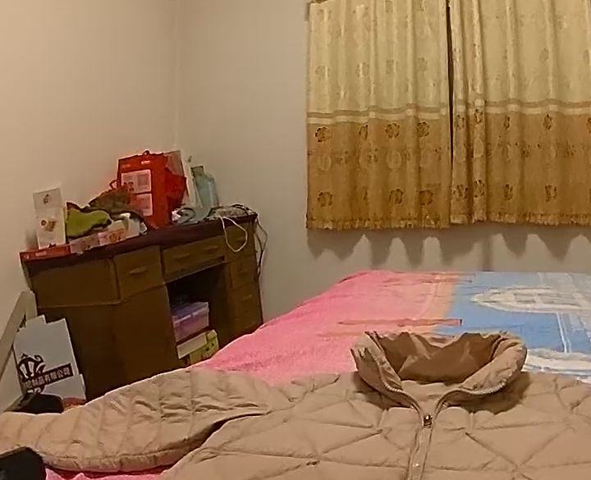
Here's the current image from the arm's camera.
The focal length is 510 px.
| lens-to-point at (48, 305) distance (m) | 1.98 |
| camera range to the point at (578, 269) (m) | 2.07 |
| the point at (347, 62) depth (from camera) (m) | 2.43 |
